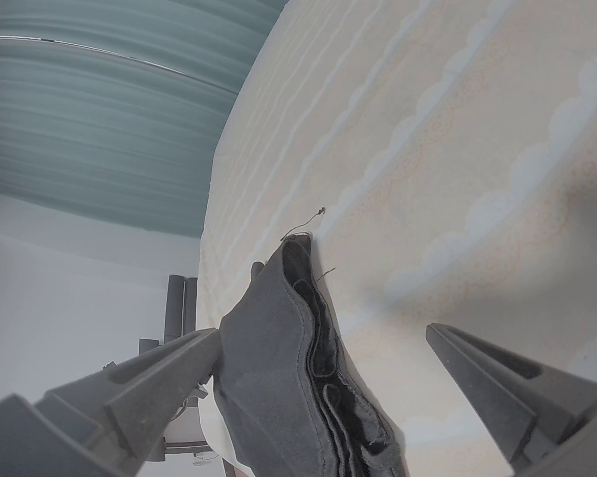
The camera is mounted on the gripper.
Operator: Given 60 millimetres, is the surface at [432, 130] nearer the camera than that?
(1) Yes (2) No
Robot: (2) No
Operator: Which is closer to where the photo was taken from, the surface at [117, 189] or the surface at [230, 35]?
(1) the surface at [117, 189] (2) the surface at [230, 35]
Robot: (2) the surface at [230, 35]
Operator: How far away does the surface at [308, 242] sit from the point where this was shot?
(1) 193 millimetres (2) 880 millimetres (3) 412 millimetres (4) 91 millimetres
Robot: (1) 193 millimetres
